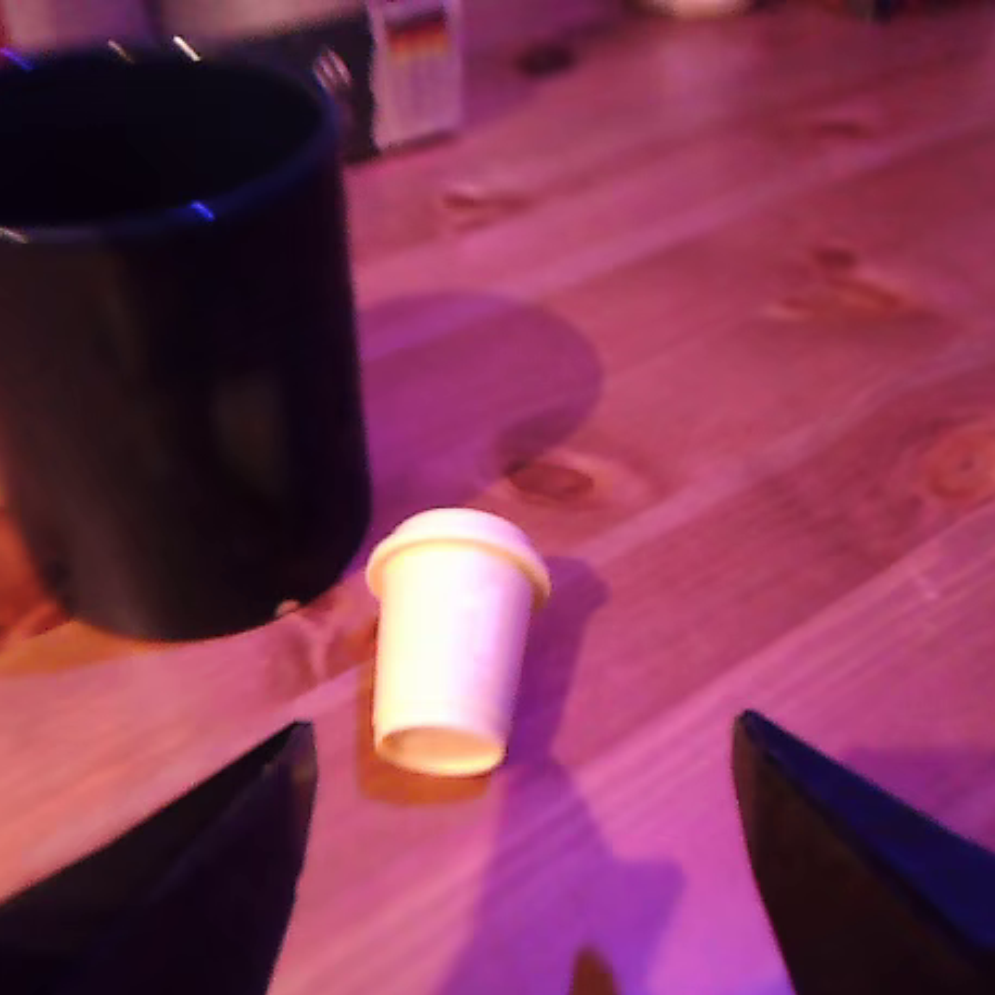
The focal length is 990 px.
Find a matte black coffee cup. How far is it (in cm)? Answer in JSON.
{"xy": [124, 324], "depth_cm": 15.7}
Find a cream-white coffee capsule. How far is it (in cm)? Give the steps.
Location: (448, 639)
Endpoints: (449, 800), (461, 509)
Apparent size = √((461 - 449)² + (800 - 509)²) = 291 px
Real size ≈ 5.5 cm
Depth = focal length · real size / apparent size = 990 · 5.5 / 291 = 18.7 cm
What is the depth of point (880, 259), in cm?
32.8
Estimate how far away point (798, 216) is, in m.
0.348
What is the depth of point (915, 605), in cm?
22.1
